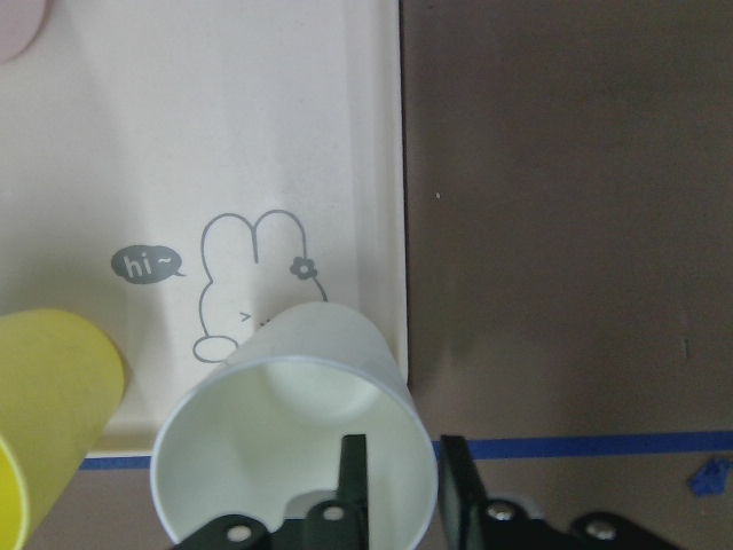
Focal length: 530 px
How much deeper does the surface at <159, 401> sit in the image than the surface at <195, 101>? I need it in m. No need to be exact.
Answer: ~0.03 m
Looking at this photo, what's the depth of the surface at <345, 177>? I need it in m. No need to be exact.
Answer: ~0.20 m
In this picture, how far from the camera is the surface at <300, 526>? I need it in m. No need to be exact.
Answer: ~0.11 m
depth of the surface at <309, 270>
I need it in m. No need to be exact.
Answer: ~0.21 m
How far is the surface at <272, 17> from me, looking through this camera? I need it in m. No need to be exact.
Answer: ~0.19 m
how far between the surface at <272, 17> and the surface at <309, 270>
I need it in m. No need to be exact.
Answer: ~0.09 m
